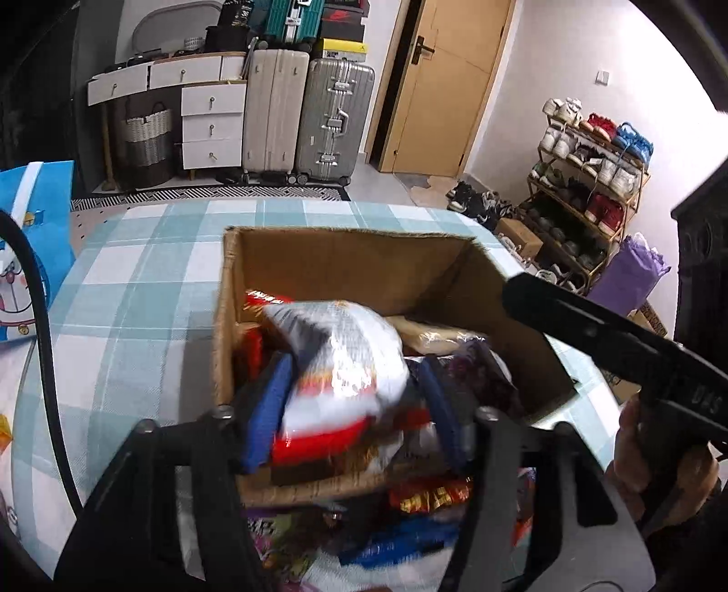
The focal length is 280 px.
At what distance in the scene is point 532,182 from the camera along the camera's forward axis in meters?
1.82

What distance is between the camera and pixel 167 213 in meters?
0.43

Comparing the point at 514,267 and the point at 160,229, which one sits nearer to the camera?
the point at 160,229

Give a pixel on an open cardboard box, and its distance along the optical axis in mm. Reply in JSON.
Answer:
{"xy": [346, 260], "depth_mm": 264}

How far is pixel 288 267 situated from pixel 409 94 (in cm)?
248.5

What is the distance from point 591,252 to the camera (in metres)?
1.47

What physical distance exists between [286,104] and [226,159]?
56.7 centimetres

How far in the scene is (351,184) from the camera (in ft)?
6.91

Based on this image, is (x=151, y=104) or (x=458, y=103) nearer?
(x=151, y=104)

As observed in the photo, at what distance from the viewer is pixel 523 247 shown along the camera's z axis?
163.5cm

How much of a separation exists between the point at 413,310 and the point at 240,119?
187.0cm

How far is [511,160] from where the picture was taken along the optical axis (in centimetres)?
223.7

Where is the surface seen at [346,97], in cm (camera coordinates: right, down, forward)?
(-6.4, -130.2, 161.4)

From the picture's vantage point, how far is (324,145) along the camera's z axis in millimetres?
1826

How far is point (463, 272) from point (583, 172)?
6.398 feet

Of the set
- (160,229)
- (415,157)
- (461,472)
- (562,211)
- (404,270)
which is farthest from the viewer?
(415,157)

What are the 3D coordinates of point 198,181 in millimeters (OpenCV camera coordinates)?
(-1167, -777, 1736)

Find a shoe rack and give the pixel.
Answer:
(587, 182)

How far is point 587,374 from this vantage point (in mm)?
355
